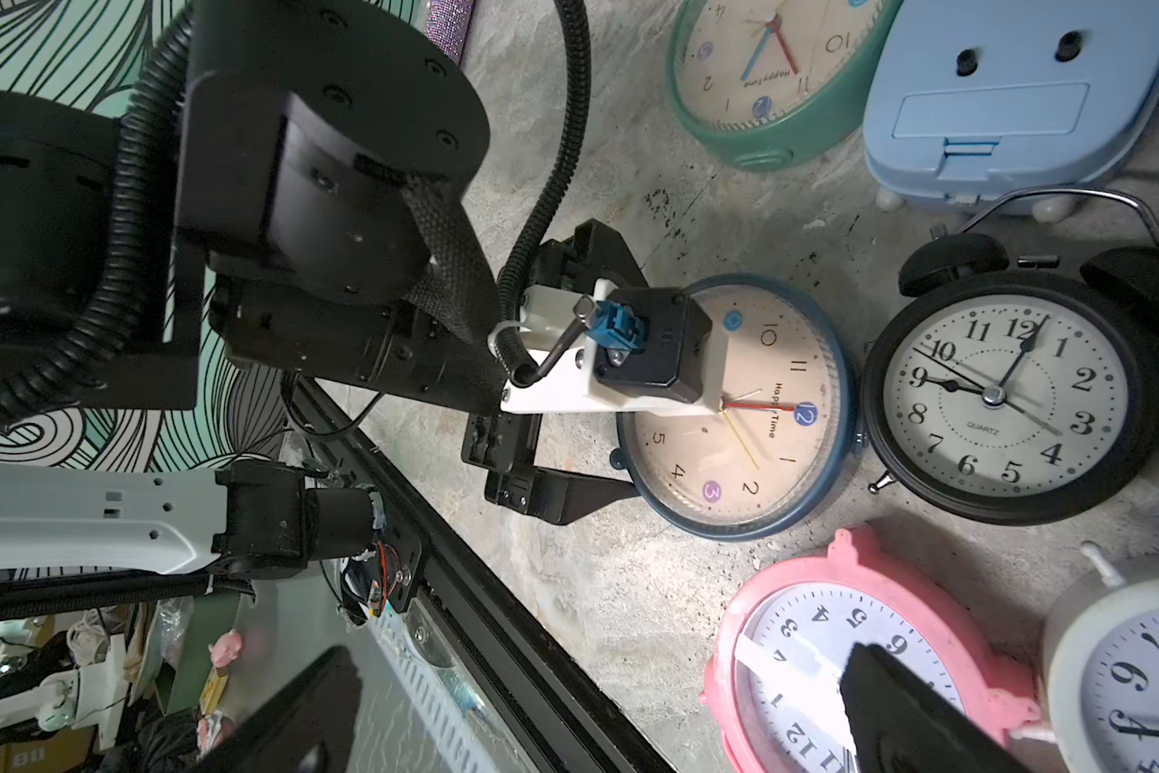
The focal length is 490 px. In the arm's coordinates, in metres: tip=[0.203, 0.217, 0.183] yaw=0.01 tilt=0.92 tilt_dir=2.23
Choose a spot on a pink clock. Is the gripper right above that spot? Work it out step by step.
Pink clock: pixel (811, 647)
Where the gripper would land: (811, 590)
Offset right in the image ≈ -0.002 m
Offset up in the image ≈ -0.022 m
Image right, in the arm's axes = (cos(yaw), sin(yaw)) = (cos(0.01), sin(0.01)) = (1.000, 0.010)
Image up, in the arm's axes = (-sin(yaw), cos(yaw)) = (-0.010, 1.000)
Move = offset right · image right + offset up · image up = -0.002 · (1.000, 0.010) + (-0.022) · (-0.010, 1.000) = (-0.002, -0.022) m
Target = tip + move = (0.203, 0.217) + (-0.002, -0.022) = (0.201, 0.195) m
Distance to move = √((-0.002)² + (-0.022)²) = 0.022 m
Lined up (within 0.02 m)? 0.022 ≥ 0.02, so no
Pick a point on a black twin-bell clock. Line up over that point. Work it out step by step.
Black twin-bell clock: pixel (1008, 400)
Where the gripper would land: (811, 590)
Offset right in the image ≈ 0.073 m
Offset up in the image ≈ 0.064 m
Image right, in the arm's axes = (cos(yaw), sin(yaw)) = (cos(0.01), sin(0.01)) = (1.000, 0.010)
Image up, in the arm's axes = (-sin(yaw), cos(yaw)) = (-0.010, 1.000)
Move = offset right · image right + offset up · image up = 0.073 · (1.000, 0.010) + 0.064 · (-0.010, 1.000) = (0.072, 0.065) m
Target = tip + move = (0.203, 0.217) + (0.072, 0.065) = (0.275, 0.282) m
Distance to move = √(0.072² + 0.065²) = 0.097 m
Already lined up (within 0.02 m)? 0.097 ≥ 0.02, so no
